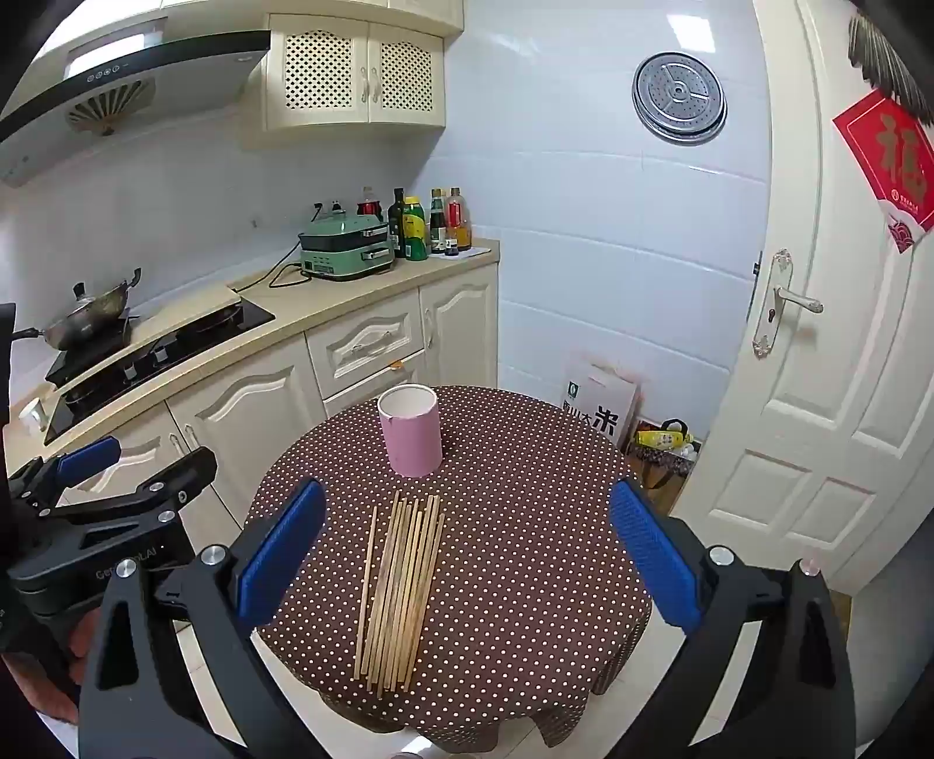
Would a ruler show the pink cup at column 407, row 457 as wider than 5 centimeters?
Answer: yes
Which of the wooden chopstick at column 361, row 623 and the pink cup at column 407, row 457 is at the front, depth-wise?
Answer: the wooden chopstick
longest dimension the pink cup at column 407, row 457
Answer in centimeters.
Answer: 13.2 centimeters
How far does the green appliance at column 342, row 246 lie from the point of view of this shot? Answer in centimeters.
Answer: 99.4 centimeters
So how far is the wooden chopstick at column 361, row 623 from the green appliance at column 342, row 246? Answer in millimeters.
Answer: 994 millimeters
